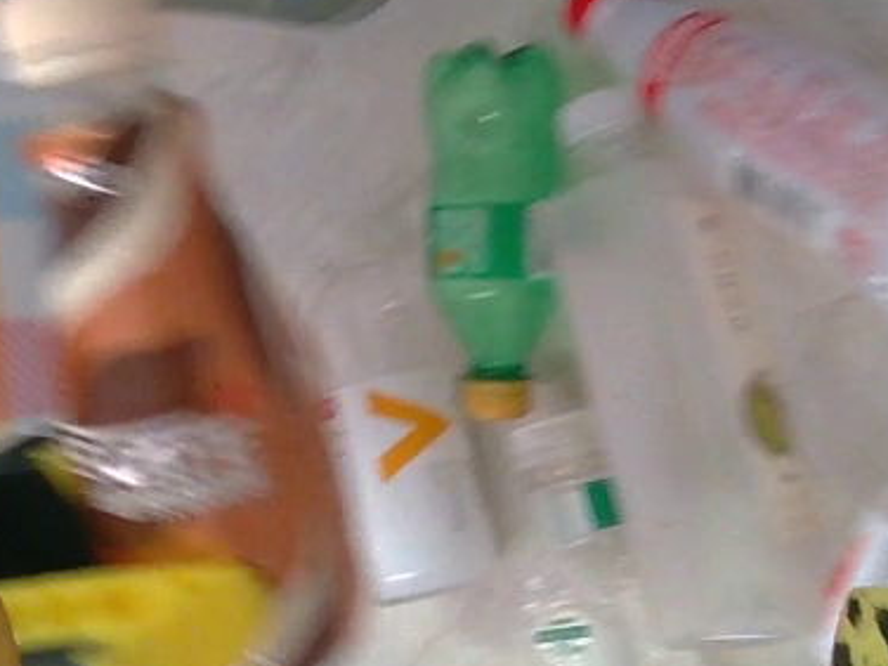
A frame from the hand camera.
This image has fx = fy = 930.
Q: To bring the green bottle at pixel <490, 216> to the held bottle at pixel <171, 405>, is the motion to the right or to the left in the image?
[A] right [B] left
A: B
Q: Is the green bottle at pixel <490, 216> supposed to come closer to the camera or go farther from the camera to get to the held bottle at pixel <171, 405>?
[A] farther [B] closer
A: B
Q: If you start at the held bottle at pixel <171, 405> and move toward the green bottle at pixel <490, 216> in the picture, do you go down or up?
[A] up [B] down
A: A
